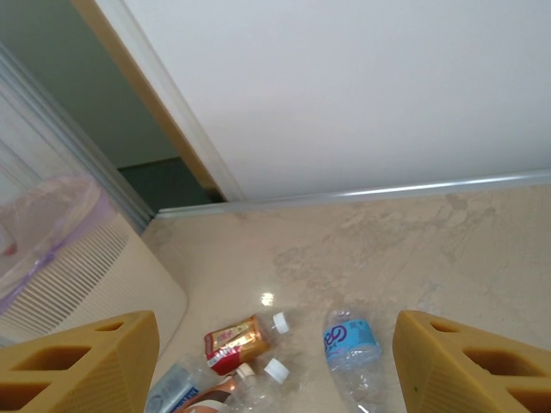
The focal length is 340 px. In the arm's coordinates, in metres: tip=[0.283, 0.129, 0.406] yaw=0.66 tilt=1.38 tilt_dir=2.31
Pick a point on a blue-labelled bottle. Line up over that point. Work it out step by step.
Blue-labelled bottle: pixel (351, 340)
Where the gripper would land: below the picture
Offset right in the picture ≈ -0.038 m
Offset up in the picture ≈ 0.180 m
Picture right, in the arm's axes = (cos(yaw), sin(yaw)) = (cos(0.66), sin(0.66)) = (0.790, 0.613)
Picture up, in the arm's axes = (-sin(yaw), cos(yaw)) = (-0.613, 0.790)
Move = offset right * picture right + offset up * picture up = -0.038 * (0.790, 0.613) + 0.180 * (-0.613, 0.790) = (-0.140, 0.119) m
Goal = tip + move = (0.283, 0.129) + (-0.140, 0.119) = (0.143, 0.248) m
Distance to move = sqrt((-0.140)^2 + 0.119^2) = 0.184 m
Lined up before moving (within 0.02 m)? 0.184 >= 0.02, so no
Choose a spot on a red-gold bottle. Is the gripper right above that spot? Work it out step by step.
Red-gold bottle: pixel (234, 340)
Where the gripper would land: below the picture
Offset right in the picture ≈ -0.208 m
Offset up in the picture ≈ 0.213 m
Picture right, in the arm's axes = (cos(yaw), sin(yaw)) = (cos(0.66), sin(0.66)) = (0.790, 0.613)
Picture up, in the arm's axes = (-sin(yaw), cos(yaw)) = (-0.613, 0.790)
Move = offset right * picture right + offset up * picture up = -0.208 * (0.790, 0.613) + 0.213 * (-0.613, 0.790) = (-0.295, 0.041) m
Goal = tip + move = (0.283, 0.129) + (-0.295, 0.041) = (-0.012, 0.170) m
Distance to move = sqrt((-0.295)^2 + 0.041^2) = 0.298 m
Lined up (within 0.02 m)? 0.298 >= 0.02, so no
